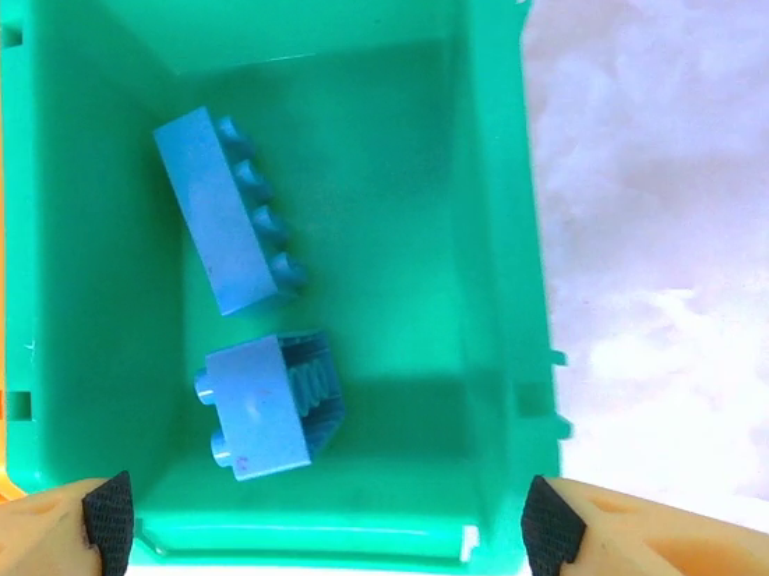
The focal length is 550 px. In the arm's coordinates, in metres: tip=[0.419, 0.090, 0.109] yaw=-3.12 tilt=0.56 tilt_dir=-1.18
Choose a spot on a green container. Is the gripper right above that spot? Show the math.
Green container: pixel (490, 237)
Where the gripper would land: (385, 421)
Offset right in the image ~ 0.030 m
Offset up in the image ~ 0.048 m
Image right, in the arm's axes = (cos(yaw), sin(yaw)) = (cos(-3.12), sin(-3.12)) = (-1.000, -0.022)
Image up, in the arm's axes = (-sin(yaw), cos(yaw)) = (0.022, -1.000)
Move = offset right * image right + offset up * image up = 0.030 * (-1.000, -0.022) + 0.048 * (0.022, -1.000) = (-0.029, -0.049) m
New position = tip + move = (0.419, 0.090) + (-0.029, -0.049) = (0.390, 0.041) m
Distance to move = sqrt((-0.029)**2 + (-0.049)**2) = 0.057 m
Lined up (within 0.02 m)? 0.057 >= 0.02, so no
